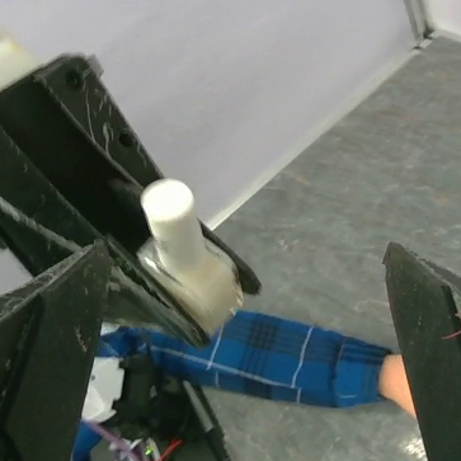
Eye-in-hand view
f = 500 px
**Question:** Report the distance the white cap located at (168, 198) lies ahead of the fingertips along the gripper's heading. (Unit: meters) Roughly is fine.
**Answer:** 0.02 meters

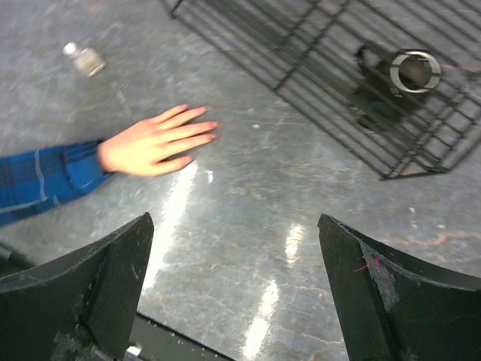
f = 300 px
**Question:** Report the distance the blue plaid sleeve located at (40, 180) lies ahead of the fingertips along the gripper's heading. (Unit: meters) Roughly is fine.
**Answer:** 0.22 meters

